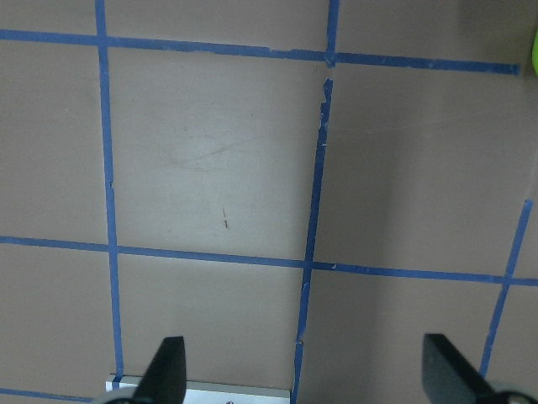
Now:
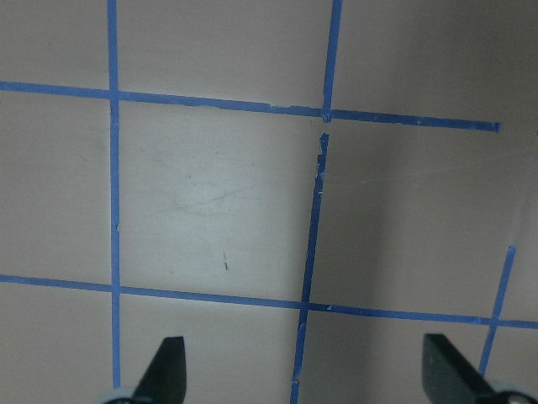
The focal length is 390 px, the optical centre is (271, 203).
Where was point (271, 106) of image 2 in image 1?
[271, 50]
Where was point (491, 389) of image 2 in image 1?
on the gripper
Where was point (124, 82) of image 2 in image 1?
[112, 26]
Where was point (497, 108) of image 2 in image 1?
[516, 49]
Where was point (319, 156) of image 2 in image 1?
[322, 105]
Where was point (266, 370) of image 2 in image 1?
[270, 331]
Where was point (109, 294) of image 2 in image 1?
[106, 253]
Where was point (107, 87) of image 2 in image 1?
[94, 33]
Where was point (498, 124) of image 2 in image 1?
[516, 66]
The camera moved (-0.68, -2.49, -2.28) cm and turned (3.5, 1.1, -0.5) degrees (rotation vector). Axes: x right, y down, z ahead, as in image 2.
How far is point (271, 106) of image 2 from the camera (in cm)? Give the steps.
Same point in image 1: (271, 50)
Lens distortion: small
Corrected for the turn = (271, 50) rotated by (-3.5, -1.1, 0.5) degrees = (265, 77)
Shift in y = 77 − 106 = -29 px
Pixels from centre = 77 − 203 = -126 px
Depth = (focal length × move down − pixels from centre × move ahead) ÷ shift = (390 × (-2.49) − (-126) × (-2.28)) ÷ (-29) = (-971.1 − 287.28) ÷ (-29) = -1258.38 ÷ (-29) = 43.4 cm
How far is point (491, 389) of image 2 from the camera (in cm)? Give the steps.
Same point in image 1: it moves with the camera, so can't triangulate
Depth by eye ≈ 11.2 cm
